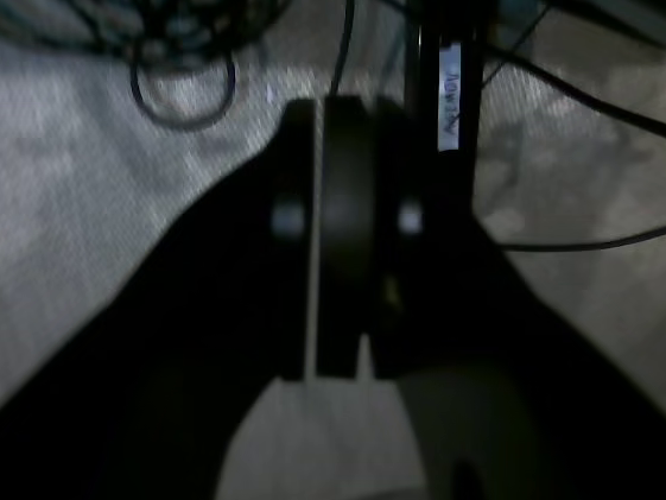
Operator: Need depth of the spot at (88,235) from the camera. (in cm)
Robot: 73.7 cm from the camera.
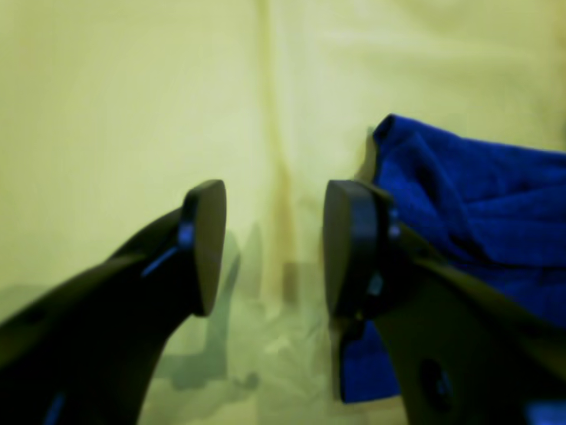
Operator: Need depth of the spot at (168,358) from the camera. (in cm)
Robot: 19.0 cm from the camera.
